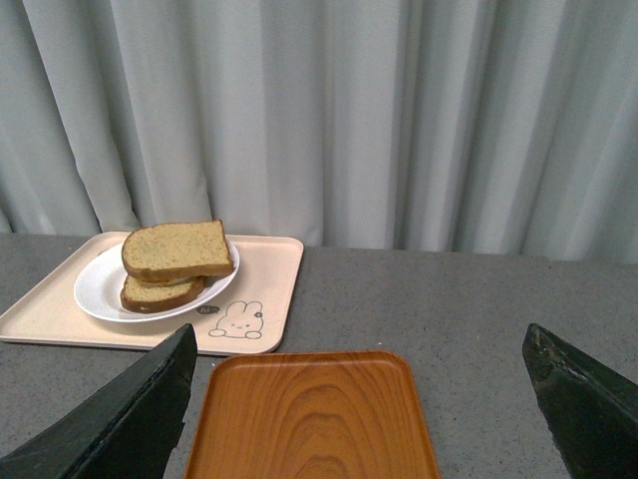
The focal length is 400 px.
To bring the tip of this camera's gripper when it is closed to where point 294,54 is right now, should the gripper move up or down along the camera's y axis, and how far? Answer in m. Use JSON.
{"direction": "up", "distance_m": 0.279}

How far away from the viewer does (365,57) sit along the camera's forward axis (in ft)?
1.758

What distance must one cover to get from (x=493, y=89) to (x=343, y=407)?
48.7cm

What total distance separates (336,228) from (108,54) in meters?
0.432

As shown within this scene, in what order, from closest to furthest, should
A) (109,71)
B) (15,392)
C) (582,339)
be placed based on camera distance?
(15,392), (582,339), (109,71)

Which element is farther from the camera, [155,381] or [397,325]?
[397,325]

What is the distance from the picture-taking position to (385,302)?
55.7cm

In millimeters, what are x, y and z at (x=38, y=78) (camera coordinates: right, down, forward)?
(-411, -242, 574)

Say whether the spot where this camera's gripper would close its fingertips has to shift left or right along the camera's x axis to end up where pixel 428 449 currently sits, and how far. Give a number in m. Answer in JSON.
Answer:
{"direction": "right", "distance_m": 0.092}

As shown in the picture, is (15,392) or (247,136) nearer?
(15,392)

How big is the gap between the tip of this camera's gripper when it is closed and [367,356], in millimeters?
379

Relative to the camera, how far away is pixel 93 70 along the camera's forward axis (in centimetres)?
56.5

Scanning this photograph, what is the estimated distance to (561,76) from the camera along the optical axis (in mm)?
546

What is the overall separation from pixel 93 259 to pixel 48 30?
0.338 metres

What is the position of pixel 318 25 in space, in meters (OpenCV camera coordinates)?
(-0.001, -0.292, 0.526)

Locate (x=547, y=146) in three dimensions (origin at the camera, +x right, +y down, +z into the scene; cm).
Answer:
(34.7, -14.9, 59.9)

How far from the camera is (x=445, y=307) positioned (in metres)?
0.544

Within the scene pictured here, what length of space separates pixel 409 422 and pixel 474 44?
0.476m

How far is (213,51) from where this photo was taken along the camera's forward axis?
0.547 metres

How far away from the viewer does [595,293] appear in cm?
56.8

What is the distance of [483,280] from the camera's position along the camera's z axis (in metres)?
0.598

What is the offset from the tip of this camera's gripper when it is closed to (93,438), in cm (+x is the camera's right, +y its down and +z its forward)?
(-4.4, 0.9, -3.7)

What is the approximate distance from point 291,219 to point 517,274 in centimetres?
37.0

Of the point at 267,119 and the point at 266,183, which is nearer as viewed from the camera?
the point at 267,119

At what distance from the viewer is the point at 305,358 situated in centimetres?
45.9

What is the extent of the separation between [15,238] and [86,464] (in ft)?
2.786

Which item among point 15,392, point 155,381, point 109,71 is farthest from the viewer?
point 109,71
